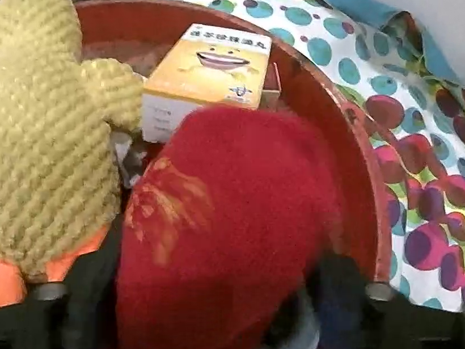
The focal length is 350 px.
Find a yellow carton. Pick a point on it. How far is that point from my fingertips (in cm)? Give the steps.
Where the fingertips would meet: at (217, 230), depth ≈ 12.9 cm
Yellow carton: at (213, 65), depth ≈ 17.1 cm
Ahead = object depth - fingertip depth = 17.1 - 12.9 = 4.2 cm
Right of the fingertips ≈ -0.2 cm
Down from the fingertips ≈ -7.1 cm
Total distance = sqrt(ahead^2 + right^2 + down^2) = sqrt(4.2^2 + (-0.2)^2 + (-7.1)^2) = 8.3 cm
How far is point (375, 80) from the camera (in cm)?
28.3
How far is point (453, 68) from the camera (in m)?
0.286
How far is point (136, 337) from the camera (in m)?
0.071
